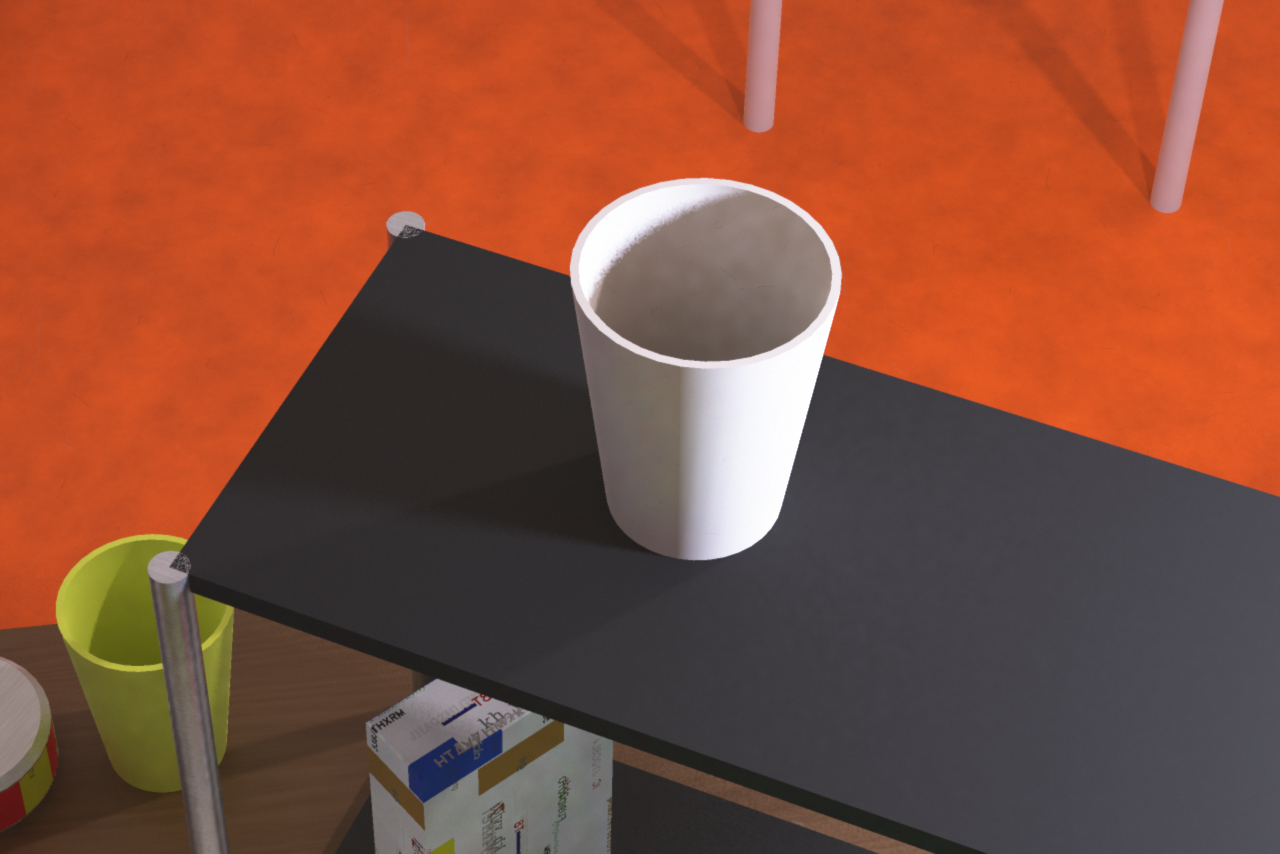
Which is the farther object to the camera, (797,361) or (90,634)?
(90,634)

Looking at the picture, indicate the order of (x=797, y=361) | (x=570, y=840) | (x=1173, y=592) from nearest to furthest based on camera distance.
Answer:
(x=797, y=361) → (x=1173, y=592) → (x=570, y=840)

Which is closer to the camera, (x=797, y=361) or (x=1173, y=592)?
(x=797, y=361)

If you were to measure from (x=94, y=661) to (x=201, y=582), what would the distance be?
245 millimetres

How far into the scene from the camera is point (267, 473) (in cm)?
105.9

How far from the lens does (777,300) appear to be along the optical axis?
1022 mm

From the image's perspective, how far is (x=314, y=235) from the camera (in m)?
2.68

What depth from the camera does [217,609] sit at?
4.290 ft

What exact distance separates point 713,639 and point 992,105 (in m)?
1.87

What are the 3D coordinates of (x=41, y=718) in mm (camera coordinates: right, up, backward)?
(-261, -127, -1317)

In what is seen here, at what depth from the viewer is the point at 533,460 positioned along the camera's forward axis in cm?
106.6

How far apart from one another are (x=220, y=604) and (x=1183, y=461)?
54.14 inches

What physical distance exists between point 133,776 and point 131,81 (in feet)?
5.20

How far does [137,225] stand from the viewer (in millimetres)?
2686

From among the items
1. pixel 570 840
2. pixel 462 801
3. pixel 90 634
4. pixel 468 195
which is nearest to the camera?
pixel 462 801

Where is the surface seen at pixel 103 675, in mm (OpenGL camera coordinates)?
(-224, -104, -1260)

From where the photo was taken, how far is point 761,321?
1.03 metres

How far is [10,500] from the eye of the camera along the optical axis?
246.4cm

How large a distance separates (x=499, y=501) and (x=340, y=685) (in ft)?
1.14

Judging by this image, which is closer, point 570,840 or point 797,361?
point 797,361

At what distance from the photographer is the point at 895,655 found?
1.01 m

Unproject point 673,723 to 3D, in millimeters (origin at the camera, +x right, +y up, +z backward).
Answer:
(11, -97, -988)

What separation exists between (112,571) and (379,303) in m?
0.25
